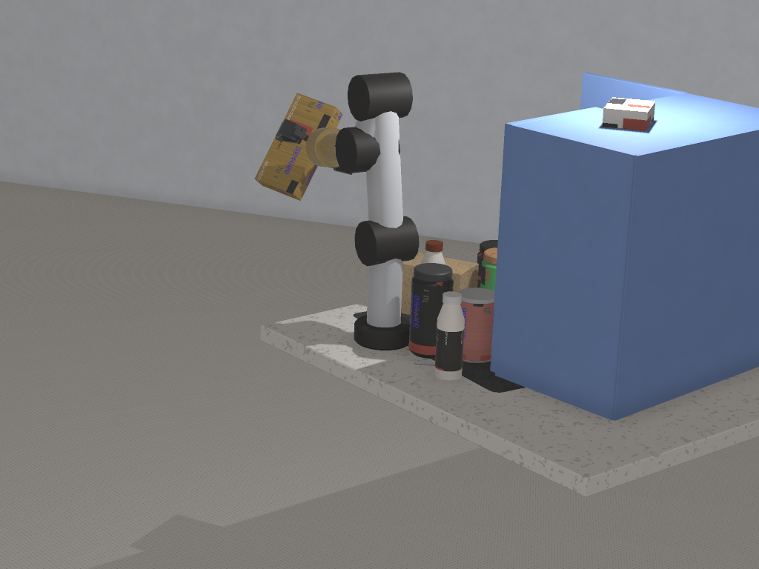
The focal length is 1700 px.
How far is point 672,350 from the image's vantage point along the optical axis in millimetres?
2661

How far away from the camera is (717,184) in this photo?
8.643 feet

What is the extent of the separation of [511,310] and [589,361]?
0.17 metres

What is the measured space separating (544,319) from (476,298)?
0.17m

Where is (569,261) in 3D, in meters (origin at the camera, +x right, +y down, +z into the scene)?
(0.291, -0.035, 2.604)

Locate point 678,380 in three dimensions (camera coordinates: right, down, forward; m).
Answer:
(0.473, 0.152, 2.694)

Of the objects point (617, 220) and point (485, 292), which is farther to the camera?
point (485, 292)

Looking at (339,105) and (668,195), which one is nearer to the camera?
(668,195)

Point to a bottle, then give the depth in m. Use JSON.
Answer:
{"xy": [450, 338], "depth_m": 2.717}

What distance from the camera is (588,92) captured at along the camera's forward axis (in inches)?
121.24

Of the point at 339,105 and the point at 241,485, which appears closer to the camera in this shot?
the point at 241,485

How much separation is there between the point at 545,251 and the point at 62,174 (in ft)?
12.65

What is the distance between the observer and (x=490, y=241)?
312.6 centimetres

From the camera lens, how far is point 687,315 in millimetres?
2666

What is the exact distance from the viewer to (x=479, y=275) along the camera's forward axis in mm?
3111

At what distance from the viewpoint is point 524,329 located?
2700 mm

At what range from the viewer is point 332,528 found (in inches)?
143.44

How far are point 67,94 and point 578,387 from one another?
3845mm
